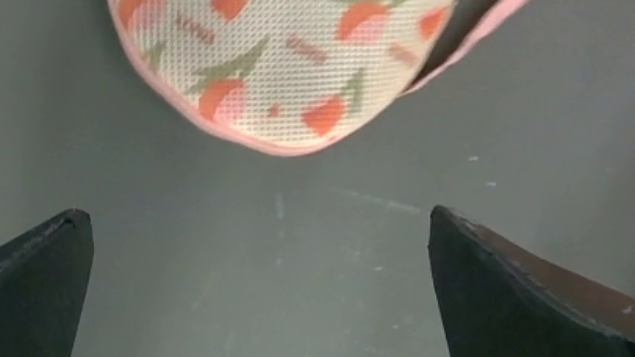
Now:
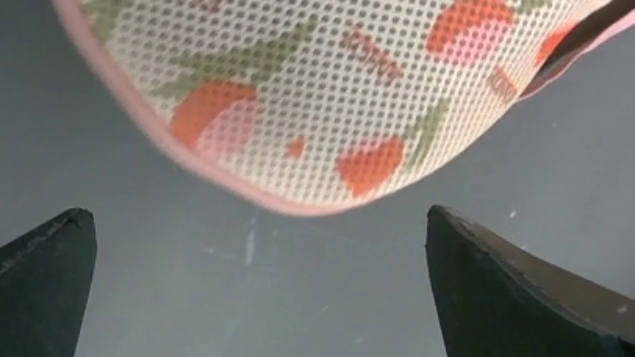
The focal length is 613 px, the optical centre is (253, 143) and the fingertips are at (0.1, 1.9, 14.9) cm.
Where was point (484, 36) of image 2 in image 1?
[374, 25]
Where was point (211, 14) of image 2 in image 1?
[210, 45]
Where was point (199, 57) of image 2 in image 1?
[207, 69]
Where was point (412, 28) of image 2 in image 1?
[326, 29]
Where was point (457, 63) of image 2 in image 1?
[362, 44]
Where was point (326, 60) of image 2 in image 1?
[280, 57]
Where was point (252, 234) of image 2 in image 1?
[279, 194]
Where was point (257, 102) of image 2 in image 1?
[244, 88]
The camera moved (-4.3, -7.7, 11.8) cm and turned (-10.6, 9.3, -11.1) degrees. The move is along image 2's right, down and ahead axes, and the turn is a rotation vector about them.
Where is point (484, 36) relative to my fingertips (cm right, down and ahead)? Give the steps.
Same point in image 1: (374, 25)
Lens distortion: small
With the camera's turn undone = (374, 25) rotated by (10.6, -9.3, 11.1) degrees = (309, -77)
Disparity in x = 309 − 484 = -175 px
Pixels from centre = 309 − 253 = 56 px
Depth = (focal length × move right − pixels from centre × move ahead) / disparity = (613 × (-4.3) − 56 × 11.8) / (-175) = (-2635.9 − 660.8) / (-175) = -3296.7 / (-175) = 18.8 cm
Right of the camera = (x − centre x) × depth / focal length = (484 − 253) × 18.8 / 613 = 7.1 cm
Down from the camera = (y − centre y) × depth / focal length = (36 − 143) × 18.8 / 613 = -3.3 cm
Offset = (right, down, depth) − fingertips = (7.1, -3.3, 18.8) − (0.1, 1.9, 14.9) = (7.0, -5.2, 3.9) cm
Between the fingers? no
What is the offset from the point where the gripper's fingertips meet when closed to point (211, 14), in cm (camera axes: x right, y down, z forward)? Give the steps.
Same point in image 1: (210, 45)
Lens distortion: small
With the camera's turn undone = (210, 45) rotated by (10.6, -9.3, 11.1) degrees = (136, -97)
Disparity in y = -97 − 14 = -111 px
Pixels from centre = -97 − 143 = -240 px
Depth = (focal length × move down − pixels from centre × move ahead) / disparity = (613 × (-7.7) − (-240) × 11.8) / (-111) = (-4720.1 − (-2832)) / (-111) = -1888.1 / (-111) = 17.0 cm
Right of the camera = (x − centre x) × depth / focal length = (211 − 253) × 17.0 / 613 = -1.2 cm
Down from the camera = (y − centre y) × depth / focal length = (14 − 143) × 17.0 / 613 = -3.6 cm
Offset = (right, down, depth) − fingertips = (-1.2, -3.6, 17.0) − (0.1, 1.9, 14.9) = (-1.3, -5.5, 2.1) cm
Between the fingers? no
